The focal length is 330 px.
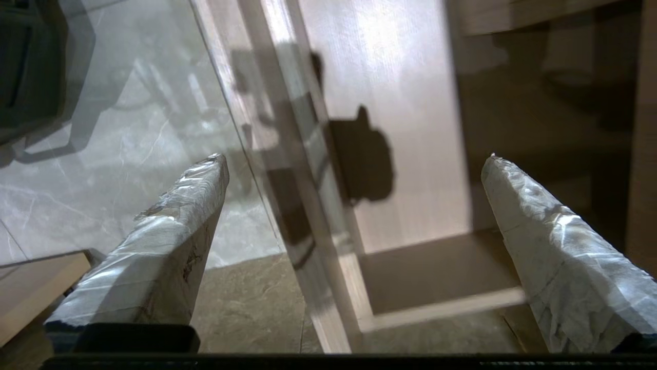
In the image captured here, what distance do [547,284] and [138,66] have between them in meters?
0.75

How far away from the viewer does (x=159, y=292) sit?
7.1 centimetres

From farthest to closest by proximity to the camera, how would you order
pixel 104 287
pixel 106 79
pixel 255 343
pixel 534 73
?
1. pixel 106 79
2. pixel 255 343
3. pixel 534 73
4. pixel 104 287

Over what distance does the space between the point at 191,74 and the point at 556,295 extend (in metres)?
0.70

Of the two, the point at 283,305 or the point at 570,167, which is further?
the point at 283,305

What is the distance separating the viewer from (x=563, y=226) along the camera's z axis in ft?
0.26

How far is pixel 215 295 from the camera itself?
2.317 ft

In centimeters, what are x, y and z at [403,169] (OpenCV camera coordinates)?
(9.0, -2.2, 40.6)

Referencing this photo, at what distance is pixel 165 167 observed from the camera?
2.337ft

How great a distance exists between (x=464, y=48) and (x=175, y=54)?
0.53m

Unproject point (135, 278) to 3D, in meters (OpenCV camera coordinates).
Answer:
(-0.041, 0.019, 0.070)

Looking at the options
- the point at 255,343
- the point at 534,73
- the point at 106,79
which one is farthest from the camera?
the point at 106,79

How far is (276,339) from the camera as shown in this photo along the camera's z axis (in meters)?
0.54

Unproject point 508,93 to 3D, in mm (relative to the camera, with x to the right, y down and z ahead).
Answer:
(201, -105, 369)

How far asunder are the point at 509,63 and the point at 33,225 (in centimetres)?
99.6

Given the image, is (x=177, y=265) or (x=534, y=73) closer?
(x=177, y=265)

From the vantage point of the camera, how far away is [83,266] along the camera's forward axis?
751 mm

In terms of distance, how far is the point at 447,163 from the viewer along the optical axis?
0.40m

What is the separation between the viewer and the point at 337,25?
0.35 m

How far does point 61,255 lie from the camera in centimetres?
78.6

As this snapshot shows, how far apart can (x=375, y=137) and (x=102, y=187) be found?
652 millimetres

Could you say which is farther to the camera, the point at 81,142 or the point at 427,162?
the point at 81,142

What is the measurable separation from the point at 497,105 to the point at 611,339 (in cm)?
36.3
